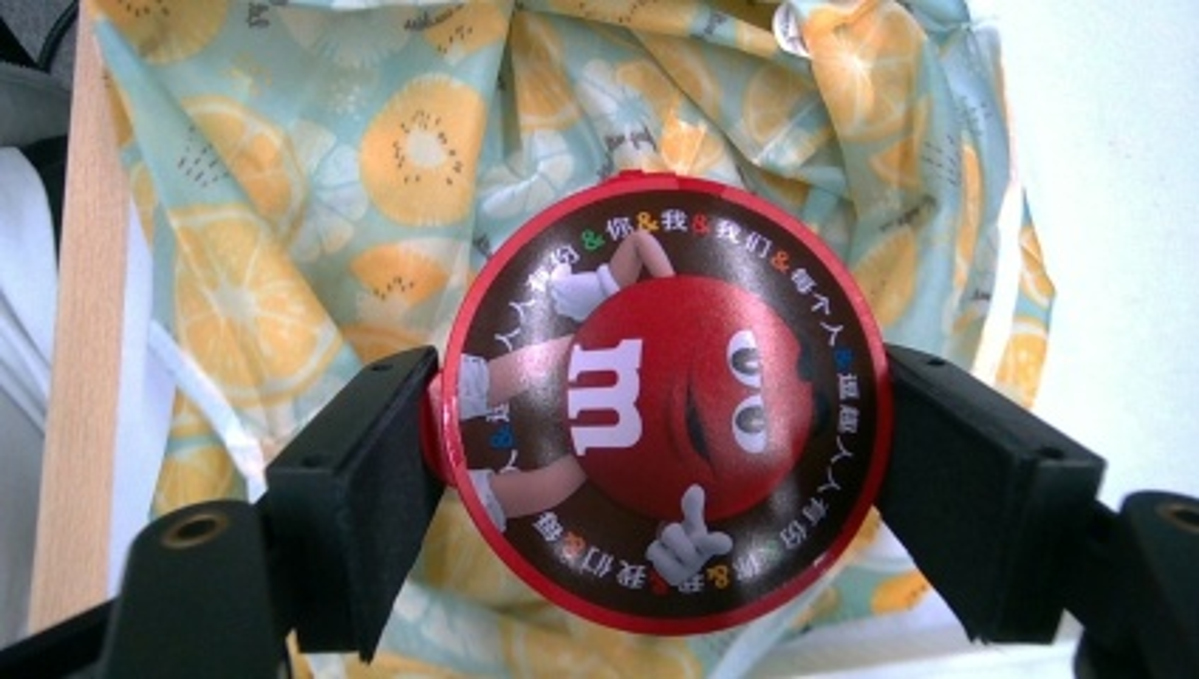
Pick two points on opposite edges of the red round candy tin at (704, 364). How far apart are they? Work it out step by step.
Actual size ≈ 6.2 cm
Edge pixels: (506, 563), (822, 247)
Size in pixels = √((822 - 506)² + (563 - 247)²) = 447 px
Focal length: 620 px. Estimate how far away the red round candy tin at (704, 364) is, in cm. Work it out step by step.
Depth = focal length · actual size / size in pixels = 620 · 6.2 / 447 = 8.6 cm
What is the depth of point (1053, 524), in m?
0.067
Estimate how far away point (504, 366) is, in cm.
8.4
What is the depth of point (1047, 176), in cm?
25.6
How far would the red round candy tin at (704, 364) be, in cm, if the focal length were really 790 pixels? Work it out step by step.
Depth = focal length · actual size / size in pixels = 790 · 6.2 / 447 = 11.0 cm
